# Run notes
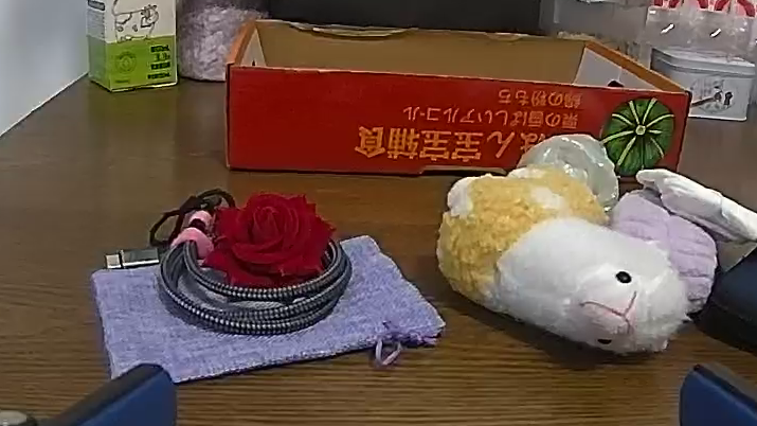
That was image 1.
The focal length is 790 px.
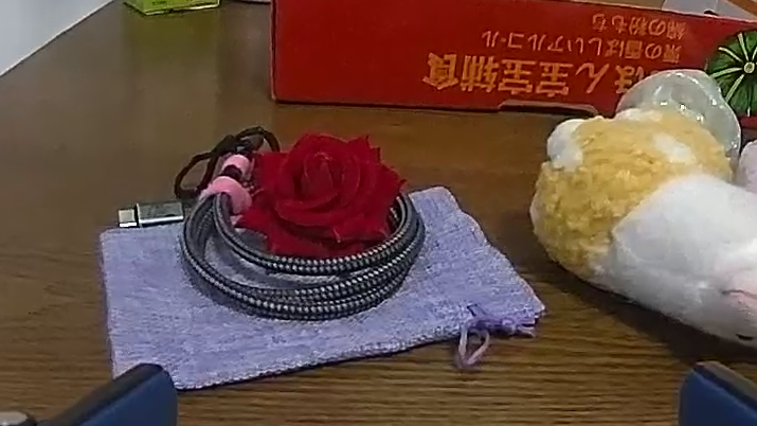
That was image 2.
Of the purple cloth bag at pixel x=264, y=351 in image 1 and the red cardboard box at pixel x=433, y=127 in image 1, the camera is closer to the purple cloth bag.
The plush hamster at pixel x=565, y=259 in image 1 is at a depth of 32.1 cm.
